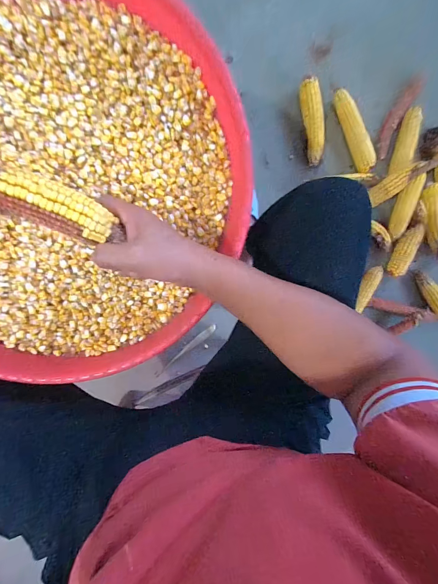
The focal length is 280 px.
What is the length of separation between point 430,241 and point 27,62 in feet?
3.048

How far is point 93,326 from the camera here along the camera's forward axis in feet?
1.183

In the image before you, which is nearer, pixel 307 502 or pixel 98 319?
pixel 307 502

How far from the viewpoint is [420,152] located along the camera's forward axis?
0.775 meters

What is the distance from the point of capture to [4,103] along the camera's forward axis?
1.137 feet

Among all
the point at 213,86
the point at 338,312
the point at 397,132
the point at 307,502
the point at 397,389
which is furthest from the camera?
the point at 397,132

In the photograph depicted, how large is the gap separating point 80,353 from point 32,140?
270 mm

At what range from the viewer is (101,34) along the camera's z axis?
1.085 ft

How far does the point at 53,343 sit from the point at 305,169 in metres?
0.700

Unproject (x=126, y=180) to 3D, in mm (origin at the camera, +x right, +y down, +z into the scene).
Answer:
(-116, -139, 357)

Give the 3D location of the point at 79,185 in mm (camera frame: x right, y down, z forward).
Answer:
(-171, -130, 351)

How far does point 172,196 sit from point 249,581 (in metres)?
0.360

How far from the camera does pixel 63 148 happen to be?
1.152 ft

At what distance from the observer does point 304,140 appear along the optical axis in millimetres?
725

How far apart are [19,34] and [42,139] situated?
11.3 cm

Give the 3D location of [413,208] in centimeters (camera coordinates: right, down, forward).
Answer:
(52.8, -22.5, 74.7)

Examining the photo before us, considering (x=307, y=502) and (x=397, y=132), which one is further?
(x=397, y=132)

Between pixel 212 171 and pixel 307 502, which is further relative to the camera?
pixel 212 171

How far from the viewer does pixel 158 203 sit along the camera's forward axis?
13.99 inches

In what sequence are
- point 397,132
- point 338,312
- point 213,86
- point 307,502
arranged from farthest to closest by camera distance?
point 397,132, point 213,86, point 338,312, point 307,502

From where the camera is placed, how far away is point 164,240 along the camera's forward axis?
0.266m

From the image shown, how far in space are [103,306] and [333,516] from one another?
318mm

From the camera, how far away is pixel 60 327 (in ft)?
1.204
